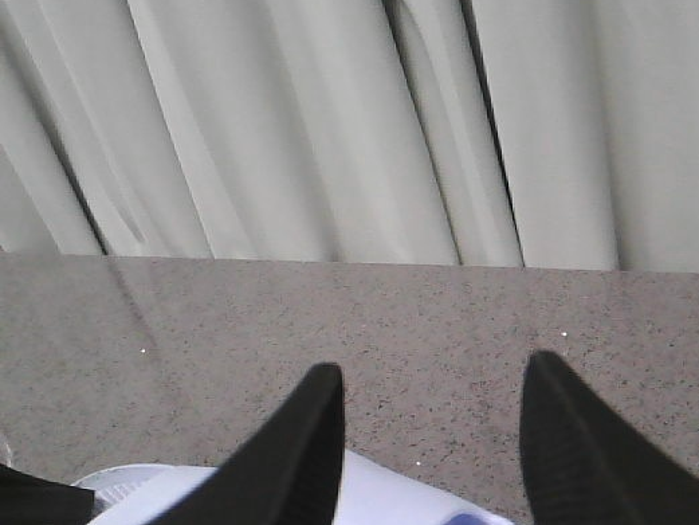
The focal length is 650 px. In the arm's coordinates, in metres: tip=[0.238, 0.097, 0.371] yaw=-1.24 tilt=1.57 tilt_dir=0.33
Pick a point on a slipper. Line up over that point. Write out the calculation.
Slipper: at (404, 524)
Going straight down, the gripper lands: below the image
Offset right in the image: about -0.050 m
Offset up in the image: about 0.134 m
Image right, in the arm's axes = (cos(yaw), sin(yaw)) = (cos(-1.24), sin(-1.24)) = (0.325, -0.946)
Image up, in the arm's axes = (-sin(yaw), cos(yaw)) = (0.946, 0.325)
Move = offset right * image right + offset up * image up = -0.050 * (0.325, -0.946) + 0.134 * (0.946, 0.325) = (0.111, 0.091) m
New position = tip + move = (0.238, 0.097) + (0.111, 0.091) = (0.349, 0.188) m
Length of the move = sqrt(0.111^2 + 0.091^2) = 0.144 m
Lined up before moving (within 0.02 m)? 0.144 >= 0.02, so no
